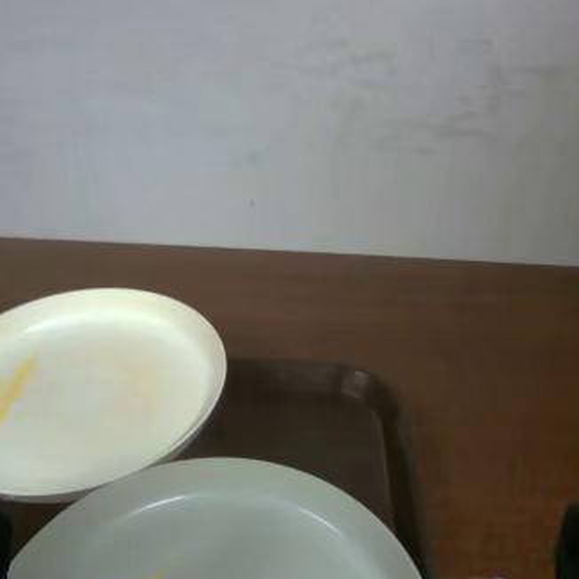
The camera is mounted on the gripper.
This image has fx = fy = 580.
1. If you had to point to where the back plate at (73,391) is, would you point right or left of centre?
left
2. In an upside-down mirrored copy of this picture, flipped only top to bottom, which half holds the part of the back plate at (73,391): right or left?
left
